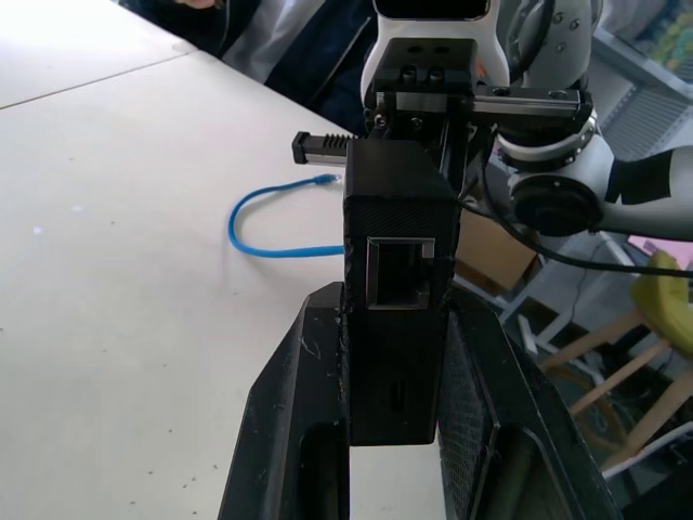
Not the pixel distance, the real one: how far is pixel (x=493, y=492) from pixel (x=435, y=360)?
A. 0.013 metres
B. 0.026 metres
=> B
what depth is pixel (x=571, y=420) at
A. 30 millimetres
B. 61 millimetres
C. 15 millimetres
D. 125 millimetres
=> B
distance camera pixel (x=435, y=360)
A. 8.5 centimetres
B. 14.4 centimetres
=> A
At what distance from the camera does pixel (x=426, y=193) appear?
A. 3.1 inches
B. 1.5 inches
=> A
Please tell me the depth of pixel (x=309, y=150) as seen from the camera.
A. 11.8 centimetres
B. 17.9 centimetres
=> B
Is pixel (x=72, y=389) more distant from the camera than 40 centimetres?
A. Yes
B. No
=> B
